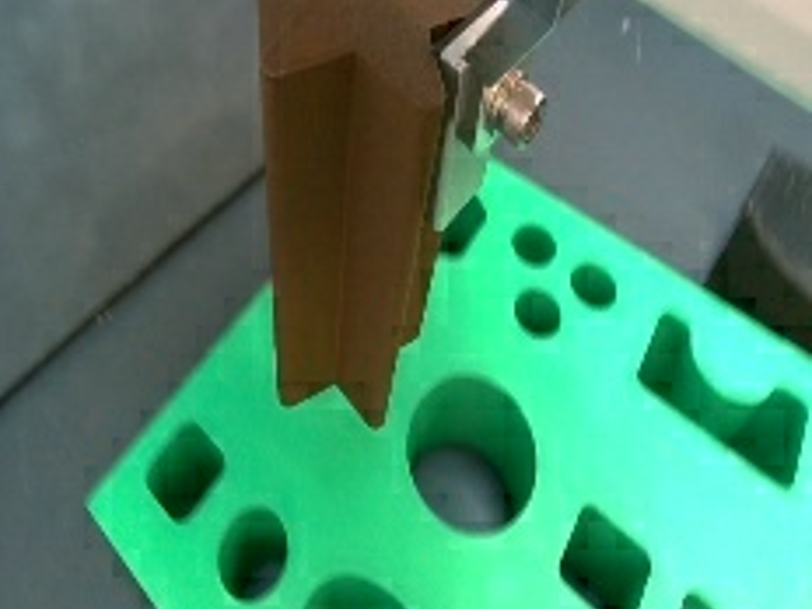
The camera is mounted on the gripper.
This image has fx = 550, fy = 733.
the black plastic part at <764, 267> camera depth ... 0.259m
